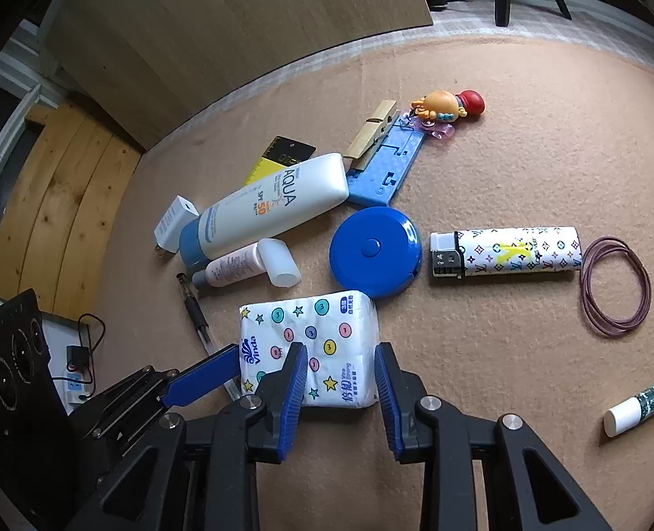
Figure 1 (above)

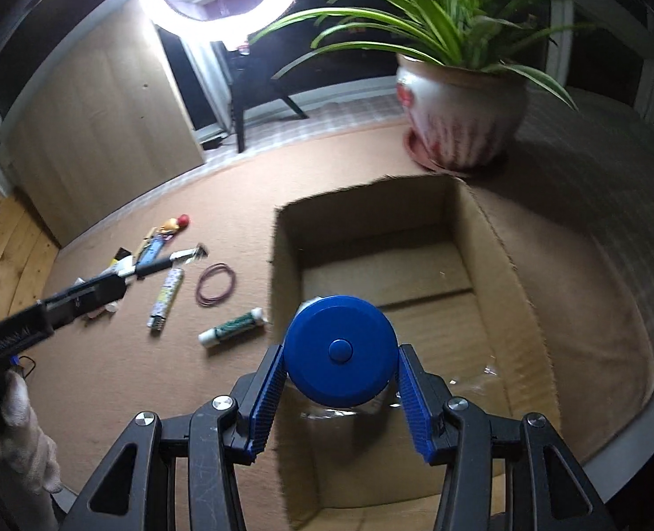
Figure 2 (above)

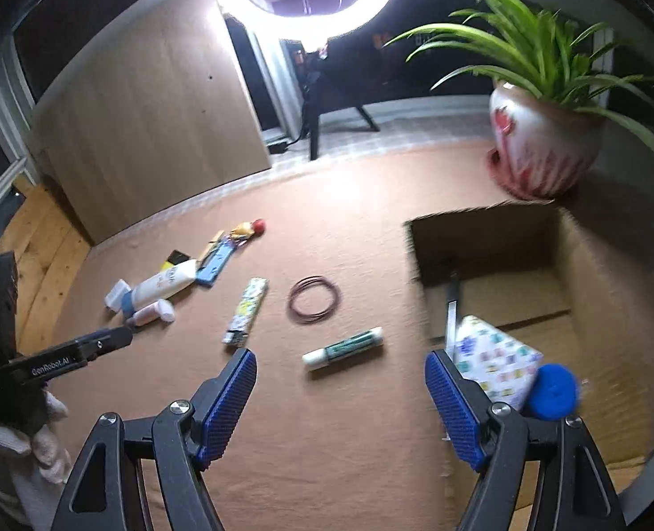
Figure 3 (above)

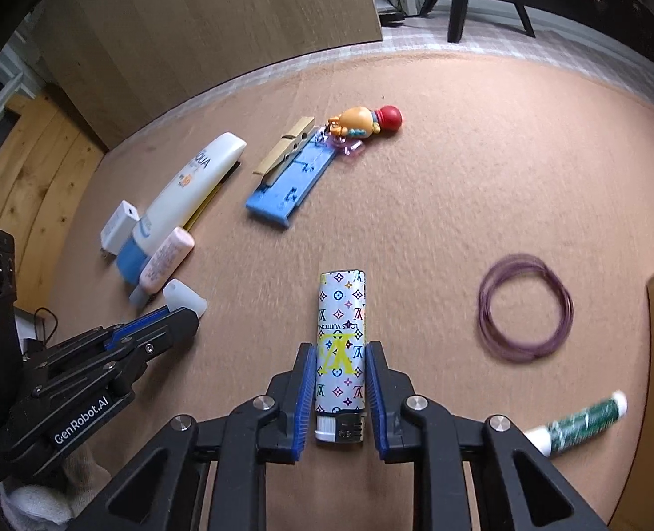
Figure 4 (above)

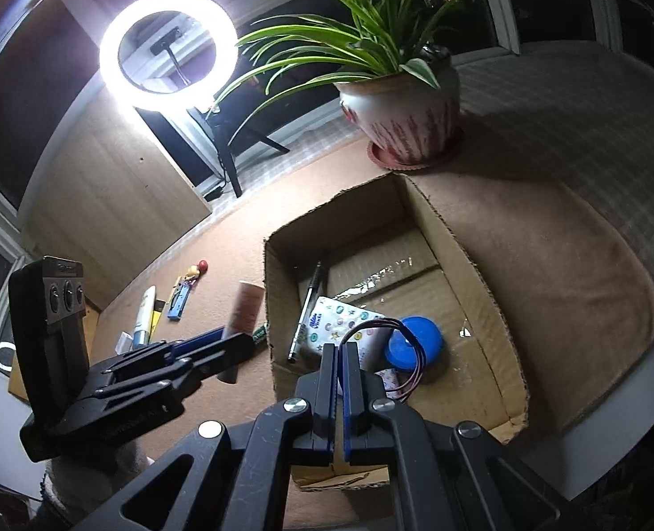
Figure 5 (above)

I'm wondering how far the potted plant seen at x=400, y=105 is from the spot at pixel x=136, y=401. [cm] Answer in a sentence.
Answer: The actual distance between the spot at pixel x=136, y=401 and the potted plant seen at x=400, y=105 is close to 33.6 cm.
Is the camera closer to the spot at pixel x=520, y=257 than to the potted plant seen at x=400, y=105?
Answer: Yep.
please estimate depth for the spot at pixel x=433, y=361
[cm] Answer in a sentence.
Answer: In camera coordinates, the spot at pixel x=433, y=361 has a depth of 20.8 cm.
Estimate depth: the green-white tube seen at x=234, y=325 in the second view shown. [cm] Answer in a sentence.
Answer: The green-white tube seen at x=234, y=325 in the second view shown appears at a camera distance of 24.1 cm.
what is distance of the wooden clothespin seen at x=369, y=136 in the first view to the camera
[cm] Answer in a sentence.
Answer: The wooden clothespin seen at x=369, y=136 in the first view is at a depth of 15.8 cm.
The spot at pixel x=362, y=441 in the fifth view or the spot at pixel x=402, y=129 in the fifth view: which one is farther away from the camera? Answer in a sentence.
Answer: Given the spot at pixel x=362, y=441 in the fifth view and the spot at pixel x=402, y=129 in the fifth view, the farther one from the lens is the spot at pixel x=402, y=129 in the fifth view.
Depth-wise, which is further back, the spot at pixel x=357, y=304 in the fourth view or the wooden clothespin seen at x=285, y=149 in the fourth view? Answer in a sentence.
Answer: Measured from the camera, the farther of the spot at pixel x=357, y=304 in the fourth view and the wooden clothespin seen at x=285, y=149 in the fourth view is the wooden clothespin seen at x=285, y=149 in the fourth view.
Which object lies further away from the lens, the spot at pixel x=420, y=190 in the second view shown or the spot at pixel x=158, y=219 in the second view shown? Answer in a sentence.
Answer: Comparing how far the spot at pixel x=420, y=190 in the second view shown and the spot at pixel x=158, y=219 in the second view shown are from the camera, the farther is the spot at pixel x=158, y=219 in the second view shown.
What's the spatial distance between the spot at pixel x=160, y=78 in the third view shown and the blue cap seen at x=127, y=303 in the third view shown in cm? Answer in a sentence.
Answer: The distance from the spot at pixel x=160, y=78 in the third view shown to the blue cap seen at x=127, y=303 in the third view shown is 39.6 cm.
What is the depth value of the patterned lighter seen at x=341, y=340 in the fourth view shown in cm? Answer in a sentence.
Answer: The range from the camera to the patterned lighter seen at x=341, y=340 in the fourth view shown is 11.9 cm.
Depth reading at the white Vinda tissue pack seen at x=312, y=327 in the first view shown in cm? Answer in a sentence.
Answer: From where the picture was taken, the white Vinda tissue pack seen at x=312, y=327 in the first view shown is about 12.5 cm away.
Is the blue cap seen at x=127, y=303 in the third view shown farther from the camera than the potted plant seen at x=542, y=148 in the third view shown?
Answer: Yep.
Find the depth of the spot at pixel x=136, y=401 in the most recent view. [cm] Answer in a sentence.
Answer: The spot at pixel x=136, y=401 in the most recent view appears at a camera distance of 9.1 cm.
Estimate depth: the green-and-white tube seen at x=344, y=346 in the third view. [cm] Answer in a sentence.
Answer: The estimated depth of the green-and-white tube seen at x=344, y=346 in the third view from the camera is 22.4 cm.
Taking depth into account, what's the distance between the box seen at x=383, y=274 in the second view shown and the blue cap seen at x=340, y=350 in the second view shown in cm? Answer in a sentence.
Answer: The direct distance between the box seen at x=383, y=274 in the second view shown and the blue cap seen at x=340, y=350 in the second view shown works out to 14.8 cm.
